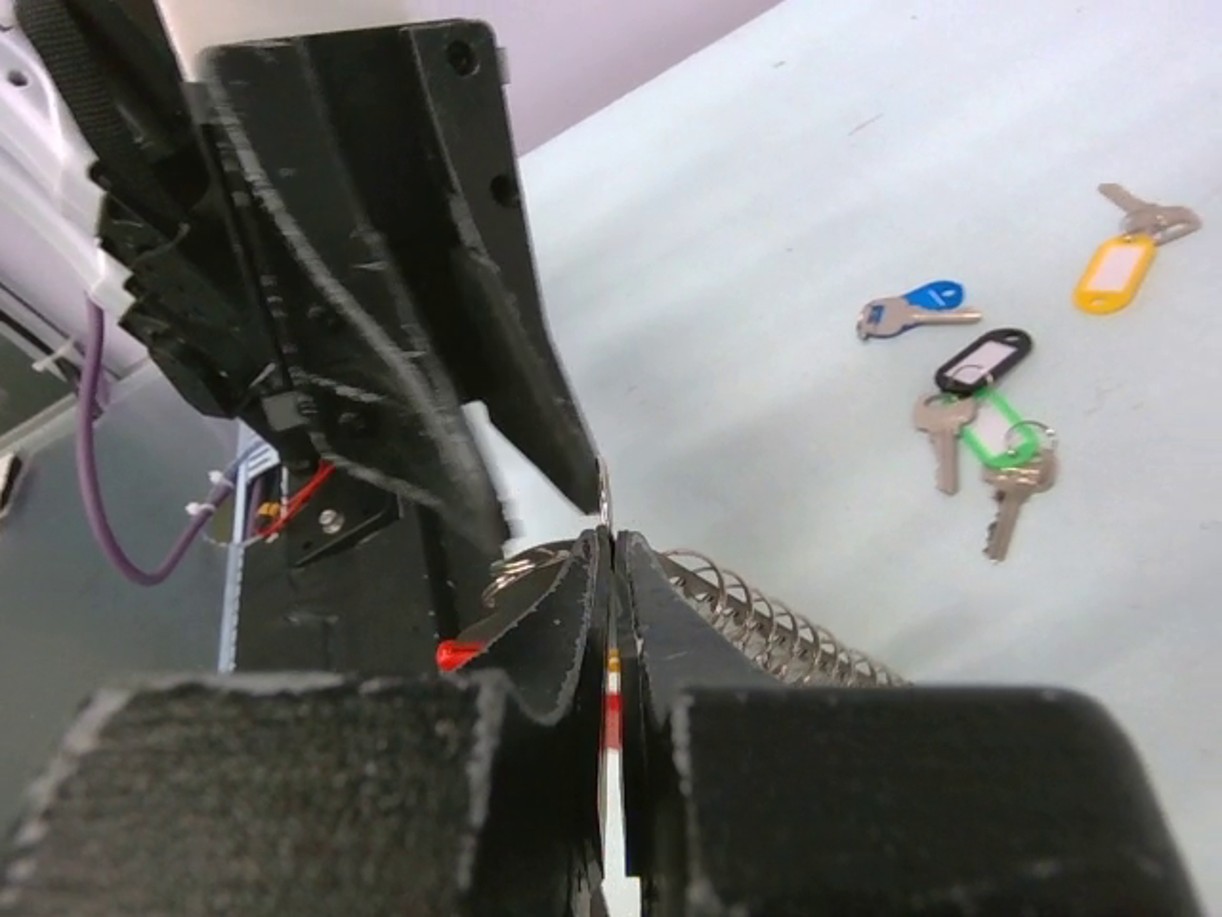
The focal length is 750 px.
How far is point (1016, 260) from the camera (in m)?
0.36
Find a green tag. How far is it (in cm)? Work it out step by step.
Location: (999, 438)
Edges: (976, 454), (1016, 413)
Size in pixels = √((1016 − 976)² + (454 − 413)²) = 57 px
True size ≈ 2.4 cm
Depth = focal length × true size / size in pixels = 750 × 2.4 / 57 = 31.6 cm
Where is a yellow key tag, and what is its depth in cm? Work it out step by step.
Location: (1117, 268)
Edges: (1090, 260), (1139, 285)
Size in pixels = √((1139 − 1090)² + (285 − 260)²) = 55 px
True size ≈ 2.4 cm
Depth = focal length × true size / size in pixels = 750 × 2.4 / 55 = 32.7 cm
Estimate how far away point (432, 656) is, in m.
0.34
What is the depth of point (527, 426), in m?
0.19
